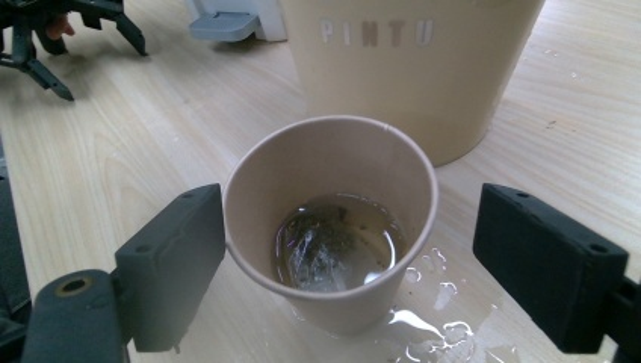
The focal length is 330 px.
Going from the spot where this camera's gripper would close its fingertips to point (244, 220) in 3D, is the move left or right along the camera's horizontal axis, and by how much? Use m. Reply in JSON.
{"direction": "left", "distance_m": 0.038}

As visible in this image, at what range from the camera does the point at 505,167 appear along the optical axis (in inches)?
8.12

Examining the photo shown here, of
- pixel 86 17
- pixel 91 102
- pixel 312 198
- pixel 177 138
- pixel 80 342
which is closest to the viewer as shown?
pixel 80 342

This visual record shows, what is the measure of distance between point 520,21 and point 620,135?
13.0 cm

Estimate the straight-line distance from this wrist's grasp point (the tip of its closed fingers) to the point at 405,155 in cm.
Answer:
3.1

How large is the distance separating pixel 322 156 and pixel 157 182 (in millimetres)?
154

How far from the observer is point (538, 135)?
0.218 metres

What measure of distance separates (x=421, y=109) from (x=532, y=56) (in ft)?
0.564

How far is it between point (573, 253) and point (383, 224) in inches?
3.61

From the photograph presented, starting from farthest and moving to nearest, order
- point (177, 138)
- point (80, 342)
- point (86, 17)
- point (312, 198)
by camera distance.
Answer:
point (86, 17), point (177, 138), point (312, 198), point (80, 342)

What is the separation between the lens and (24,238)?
224 millimetres

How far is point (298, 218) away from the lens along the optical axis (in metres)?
0.158

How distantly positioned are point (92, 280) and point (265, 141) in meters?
0.079

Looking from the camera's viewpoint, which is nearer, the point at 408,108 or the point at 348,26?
the point at 348,26

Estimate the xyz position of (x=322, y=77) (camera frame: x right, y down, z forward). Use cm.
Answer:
(0.2, -5.6, 17.7)

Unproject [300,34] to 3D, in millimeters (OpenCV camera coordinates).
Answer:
(-10, -73, 164)

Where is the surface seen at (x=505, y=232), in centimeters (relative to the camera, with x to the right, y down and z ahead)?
(4.8, 1.3, 8.4)

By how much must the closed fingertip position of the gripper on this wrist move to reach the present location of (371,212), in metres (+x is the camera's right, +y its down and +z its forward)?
(0.016, 0.008, 0.044)

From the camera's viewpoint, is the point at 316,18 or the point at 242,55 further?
the point at 242,55

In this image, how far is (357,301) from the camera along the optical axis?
0.333 feet

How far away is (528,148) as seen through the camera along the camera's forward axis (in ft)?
0.697

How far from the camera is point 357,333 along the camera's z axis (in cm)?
15.7

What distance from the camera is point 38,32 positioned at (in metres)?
0.365

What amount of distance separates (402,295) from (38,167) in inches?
11.97

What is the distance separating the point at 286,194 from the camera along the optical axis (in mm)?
151

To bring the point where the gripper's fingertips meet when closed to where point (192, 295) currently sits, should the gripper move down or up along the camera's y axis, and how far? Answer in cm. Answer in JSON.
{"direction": "down", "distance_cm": 1.9}
